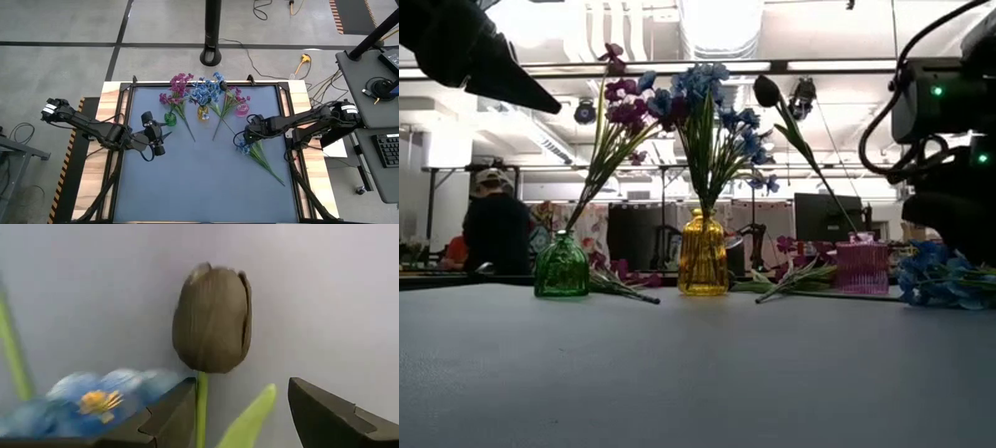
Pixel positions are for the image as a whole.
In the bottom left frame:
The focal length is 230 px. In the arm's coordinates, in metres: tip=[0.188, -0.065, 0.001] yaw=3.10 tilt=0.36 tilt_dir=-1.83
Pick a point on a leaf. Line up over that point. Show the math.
Leaf: at (244, 426)
Going straight down, the gripper lands at: (243, 383)
Gap right in the image ~ 0.000 m
Gap up in the image ~ -0.022 m
Image right, in the arm's axes = (cos(yaw), sin(yaw)) = (cos(3.10), sin(3.10)) = (-0.999, 0.042)
Image up, in the arm's axes = (-sin(yaw), cos(yaw)) = (-0.042, -0.999)
Move = gap right * image right + gap up * image up = 0.000 * (-0.999, 0.042) + (-0.022) * (-0.042, -0.999) = (0.001, 0.022) m
New position = tip + move = (0.188, -0.065) + (0.001, 0.022) = (0.189, -0.043) m
Distance to move = sqrt(0.001**2 + 0.022**2) = 0.022 m
Lined up already (within 0.02 m)? 0.022 >= 0.02, so no
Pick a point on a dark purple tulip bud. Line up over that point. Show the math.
Dark purple tulip bud: at (212, 316)
Going straight down, the gripper lands at: (243, 383)
Gap right in the image ~ -0.017 m
Gap up in the image ~ 0.031 m
Image right, in the arm's axes = (cos(yaw), sin(yaw)) = (cos(3.10), sin(3.10)) = (-0.999, 0.042)
Image up, in the arm's axes = (-sin(yaw), cos(yaw)) = (-0.042, -0.999)
Move = gap right * image right + gap up * image up = -0.017 * (-0.999, 0.042) + 0.031 * (-0.042, -0.999) = (0.016, -0.032) m
New position = tip + move = (0.188, -0.065) + (0.016, -0.032) = (0.204, -0.097) m
Distance to move = sqrt(0.016**2 + (-0.032)**2) = 0.036 m
Lined up already (within 0.02 m)? 0.036 >= 0.02, so no
